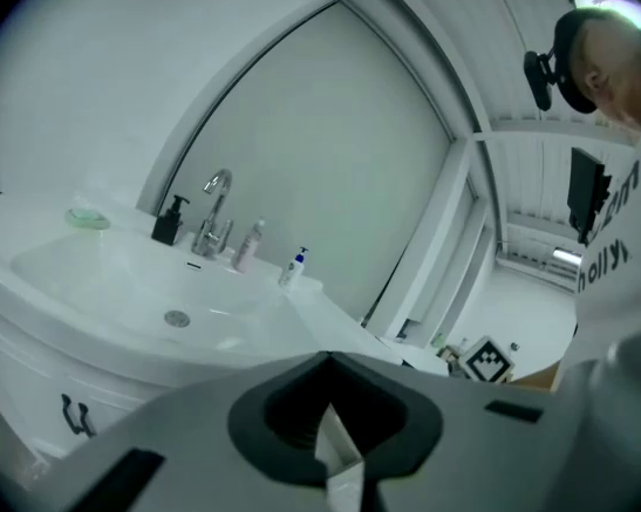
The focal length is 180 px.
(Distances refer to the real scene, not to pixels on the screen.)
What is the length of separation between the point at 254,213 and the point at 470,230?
244.1cm

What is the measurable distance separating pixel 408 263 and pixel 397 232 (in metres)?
0.276

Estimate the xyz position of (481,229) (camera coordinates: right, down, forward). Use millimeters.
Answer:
(2024, -372, 1745)

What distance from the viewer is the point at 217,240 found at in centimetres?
48.6

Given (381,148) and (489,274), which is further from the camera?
(489,274)

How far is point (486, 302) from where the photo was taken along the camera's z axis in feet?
7.969

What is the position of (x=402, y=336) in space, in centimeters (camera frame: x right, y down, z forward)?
(103.8, 102.7, 197.5)

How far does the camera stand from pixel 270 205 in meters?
0.814

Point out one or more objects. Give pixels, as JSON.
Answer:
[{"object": "basin", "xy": [134, 282]}]

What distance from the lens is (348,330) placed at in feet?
1.563

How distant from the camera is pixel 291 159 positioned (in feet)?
2.605

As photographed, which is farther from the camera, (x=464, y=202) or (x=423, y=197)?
(x=464, y=202)

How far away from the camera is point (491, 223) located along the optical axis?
2058 mm

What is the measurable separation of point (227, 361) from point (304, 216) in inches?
31.85

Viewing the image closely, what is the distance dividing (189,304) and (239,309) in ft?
0.511

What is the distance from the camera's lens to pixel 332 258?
1.072 m

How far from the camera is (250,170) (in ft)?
2.385

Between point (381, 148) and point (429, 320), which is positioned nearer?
point (381, 148)
